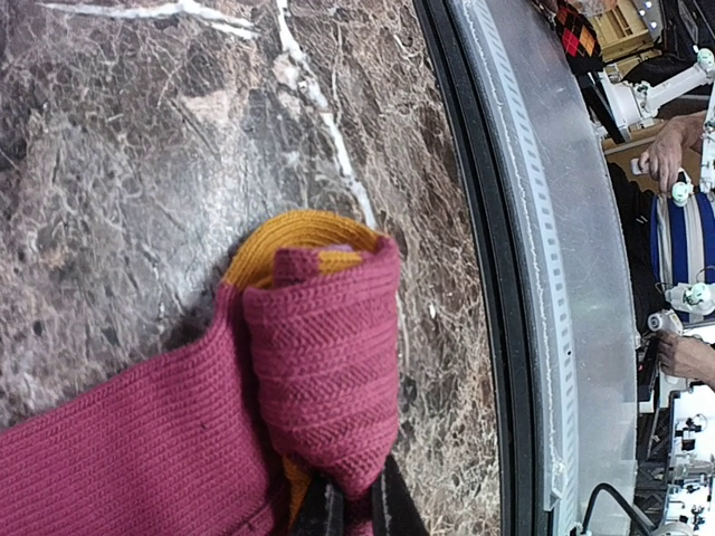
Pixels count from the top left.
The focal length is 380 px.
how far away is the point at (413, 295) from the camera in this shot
Close to 0.142 metres.

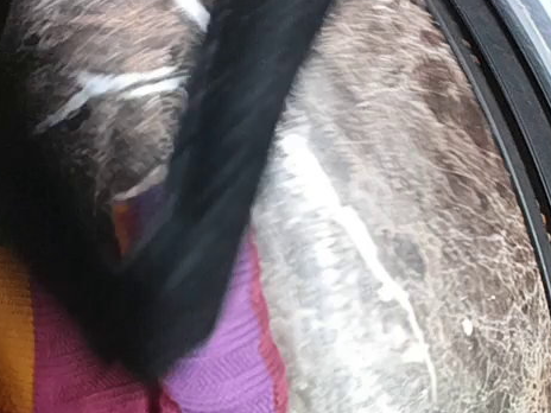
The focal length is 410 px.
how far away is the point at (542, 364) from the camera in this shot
Close to 0.123 metres.

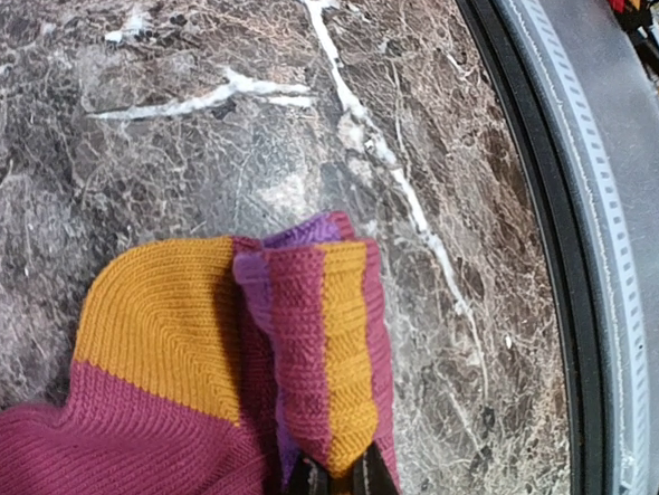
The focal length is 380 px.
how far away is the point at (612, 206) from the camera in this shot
Close to 0.216 metres.

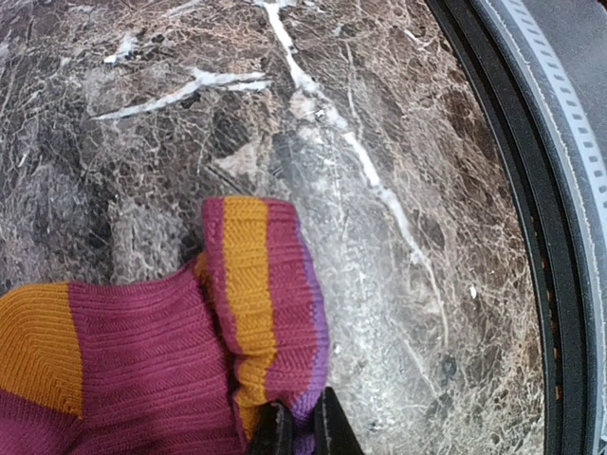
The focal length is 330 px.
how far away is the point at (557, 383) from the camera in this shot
Close to 0.126 metres.

